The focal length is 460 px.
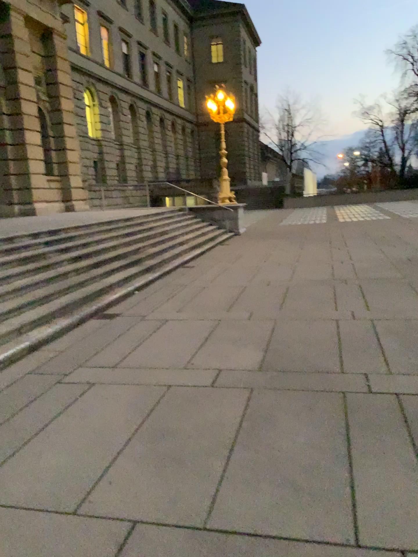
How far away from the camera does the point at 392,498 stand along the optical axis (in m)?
2.46

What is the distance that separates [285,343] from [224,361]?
77 centimetres

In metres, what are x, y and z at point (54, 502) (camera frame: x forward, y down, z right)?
(2.61, 1.30, -0.86)

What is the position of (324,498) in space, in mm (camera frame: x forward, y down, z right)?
(2492, 1216, 626)

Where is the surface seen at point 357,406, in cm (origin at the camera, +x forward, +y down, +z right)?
(349, 101, 112)

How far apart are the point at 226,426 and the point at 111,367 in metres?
1.69

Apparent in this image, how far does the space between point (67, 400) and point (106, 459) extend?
1.09 m

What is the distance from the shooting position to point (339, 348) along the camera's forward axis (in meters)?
4.72

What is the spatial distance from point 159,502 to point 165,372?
6.30ft

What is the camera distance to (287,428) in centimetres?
325

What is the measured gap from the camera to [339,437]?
122 inches

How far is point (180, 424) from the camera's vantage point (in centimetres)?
341

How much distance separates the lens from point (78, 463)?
2.99 meters

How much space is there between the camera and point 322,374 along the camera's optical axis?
4121 mm

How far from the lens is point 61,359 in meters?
4.90

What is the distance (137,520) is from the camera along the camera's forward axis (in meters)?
2.43
